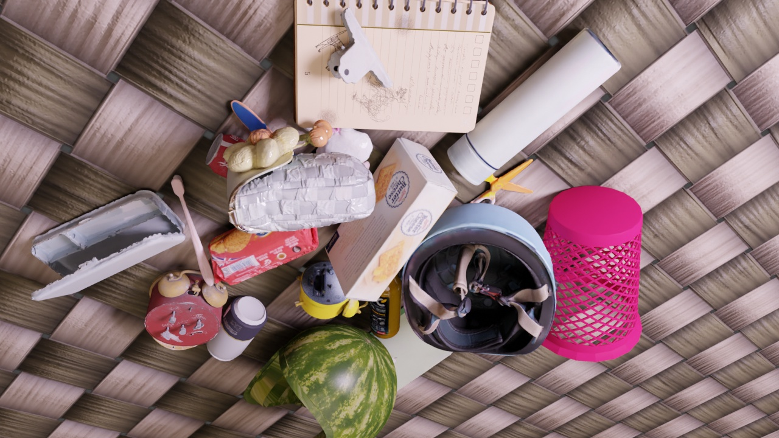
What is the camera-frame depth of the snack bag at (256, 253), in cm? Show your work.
Edges: (212, 272), (316, 229)
Actual size across the line of sight: about 16.2 cm
Size in pixels = sqrt((316 - 212)^2 + (272 - 229)^2) = 113 px
Focal length: about 560 px
Depth = focal length * actual size / size in pixels = 560 * 16.2 / 113 = 80.3 cm
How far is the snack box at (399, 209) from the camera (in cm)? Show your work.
Edges: (433, 157), (343, 292)
Actual size across the line of sight: about 22.1 cm
Size in pixels = sqrt((433 - 343)^2 + (292 - 157)^2) = 162 px
Depth = focal length * actual size / size in pixels = 560 * 22.1 / 162 = 76.4 cm
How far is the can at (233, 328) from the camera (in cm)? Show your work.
Edges: (259, 299), (213, 357)
Actual size across the line of sight: about 12.4 cm
Size in pixels = sqrt((259 - 213)^2 + (357 - 299)^2) = 74 px
Depth = focal length * actual size / size in pixels = 560 * 12.4 / 74 = 93.8 cm
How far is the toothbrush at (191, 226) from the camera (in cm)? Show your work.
Edges: (174, 175), (210, 286)
Actual size across the line of sight: about 16.4 cm
Size in pixels = sqrt((210 - 174)^2 + (286 - 175)^2) = 117 px
Depth = focal length * actual size / size in pixels = 560 * 16.4 / 117 = 78.5 cm
